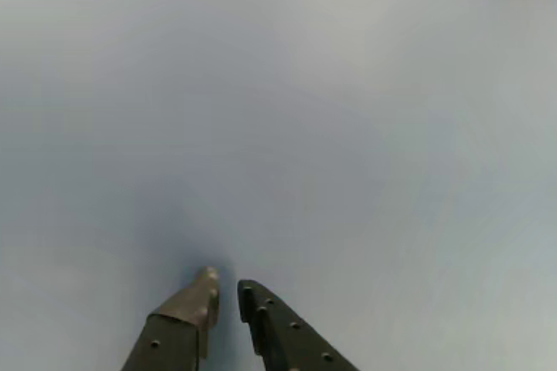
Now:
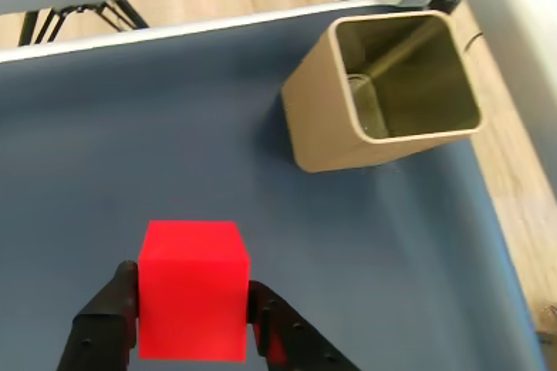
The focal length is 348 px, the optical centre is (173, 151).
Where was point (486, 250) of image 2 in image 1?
out of view
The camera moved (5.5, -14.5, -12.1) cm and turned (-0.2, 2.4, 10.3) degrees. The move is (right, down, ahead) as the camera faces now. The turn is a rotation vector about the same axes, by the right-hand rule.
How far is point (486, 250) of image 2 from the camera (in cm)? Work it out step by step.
Same point in image 1: out of view, so can't triangulate
Depth ~ 23.5 cm
